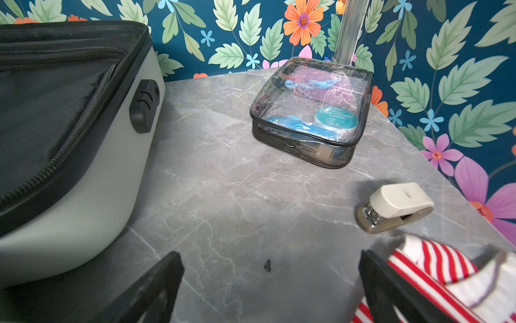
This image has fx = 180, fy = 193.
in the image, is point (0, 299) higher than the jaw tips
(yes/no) No.
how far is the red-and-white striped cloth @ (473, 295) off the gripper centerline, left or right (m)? right: 0.162
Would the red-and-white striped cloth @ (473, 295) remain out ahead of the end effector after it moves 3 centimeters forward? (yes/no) No.
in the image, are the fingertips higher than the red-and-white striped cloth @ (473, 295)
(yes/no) Yes.
